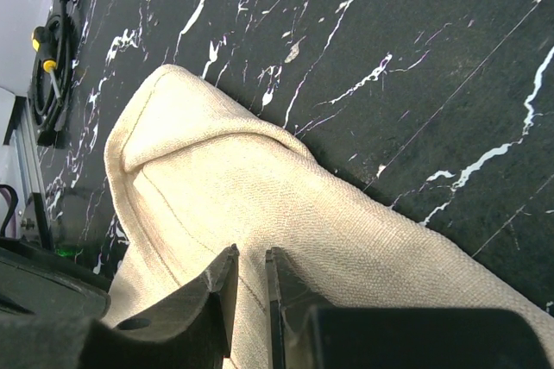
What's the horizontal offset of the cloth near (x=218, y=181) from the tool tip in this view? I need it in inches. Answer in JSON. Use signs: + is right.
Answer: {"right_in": -0.6}
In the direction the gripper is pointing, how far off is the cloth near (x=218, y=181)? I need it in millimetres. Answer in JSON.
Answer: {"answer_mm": 34}
